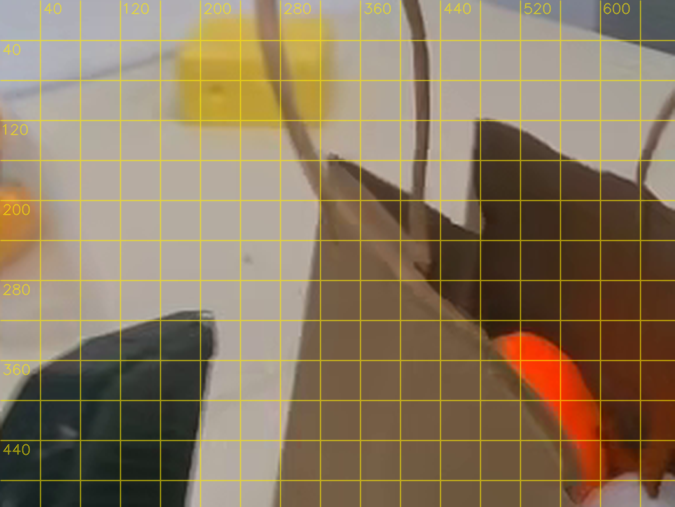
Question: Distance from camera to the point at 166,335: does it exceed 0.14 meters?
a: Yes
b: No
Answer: b

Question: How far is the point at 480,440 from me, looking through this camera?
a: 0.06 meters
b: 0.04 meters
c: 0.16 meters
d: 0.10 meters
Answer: c

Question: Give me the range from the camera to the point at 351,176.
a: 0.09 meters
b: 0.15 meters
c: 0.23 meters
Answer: c

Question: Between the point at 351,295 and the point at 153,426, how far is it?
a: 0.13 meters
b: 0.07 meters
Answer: a

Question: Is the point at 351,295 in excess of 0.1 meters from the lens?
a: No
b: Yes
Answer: b

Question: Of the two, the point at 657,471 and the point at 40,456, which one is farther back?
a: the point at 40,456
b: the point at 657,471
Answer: b

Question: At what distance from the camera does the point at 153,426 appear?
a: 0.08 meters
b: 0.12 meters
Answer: a

